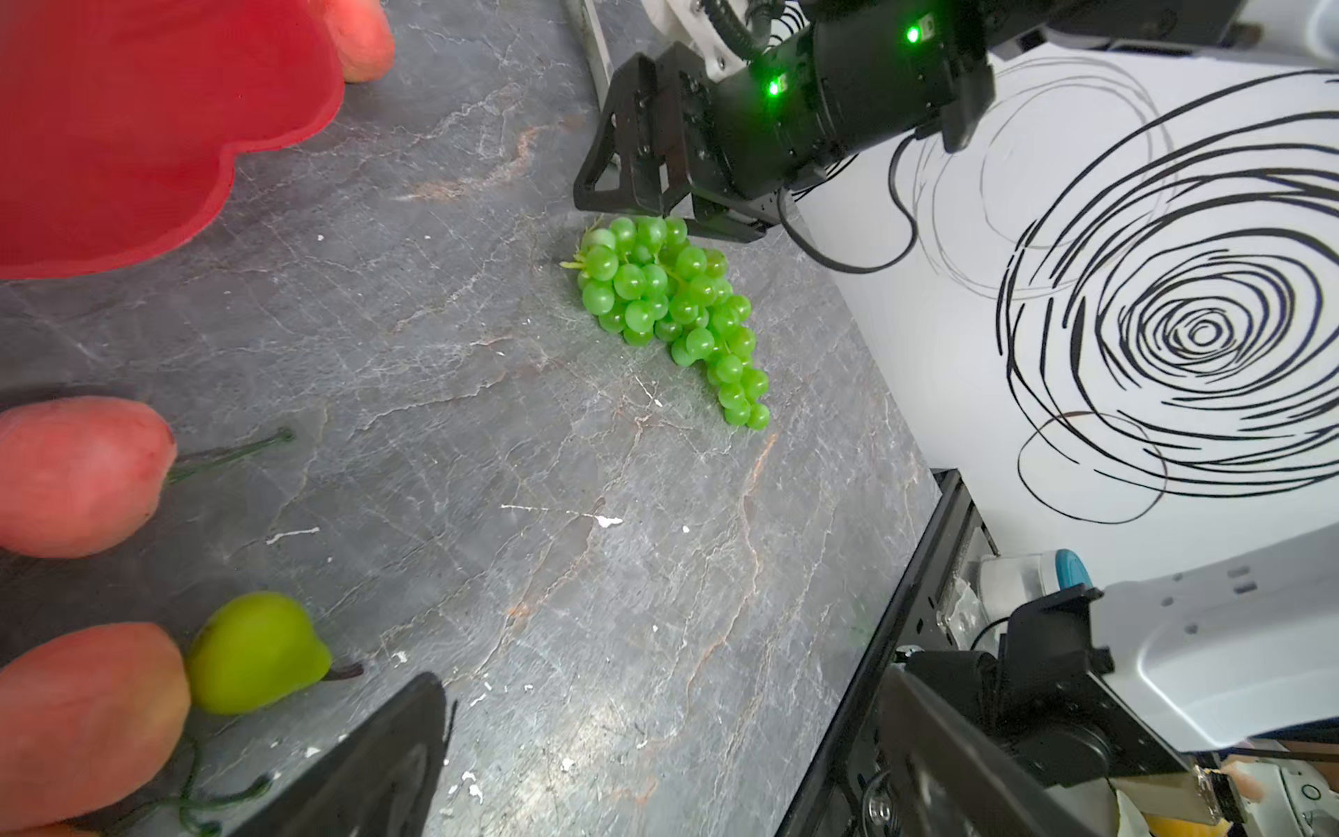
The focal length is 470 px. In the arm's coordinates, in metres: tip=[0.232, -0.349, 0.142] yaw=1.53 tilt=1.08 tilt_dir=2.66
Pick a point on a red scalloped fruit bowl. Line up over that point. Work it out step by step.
Red scalloped fruit bowl: pixel (146, 88)
Going straight down, the gripper lands at: (458, 677)
Error right in the picture ≈ -0.156 m
Error up in the picture ≈ 0.192 m
Picture right, in the arm's axes = (cos(yaw), sin(yaw)) = (cos(1.53), sin(1.53)) = (0.041, 0.999)
Picture up, in the arm's axes = (-sin(yaw), cos(yaw)) = (-0.999, 0.041)
Move = error right * picture right + error up * picture up = -0.156 * (0.041, 0.999) + 0.192 * (-0.999, 0.041) = (-0.198, -0.148) m
Target = tip + move = (0.232, -0.349) + (-0.198, -0.148) = (0.034, -0.497) m
Length of the move = sqrt((-0.198)^2 + (-0.148)^2) = 0.247 m
Lined up already (within 0.02 m)? 0.247 >= 0.02, so no
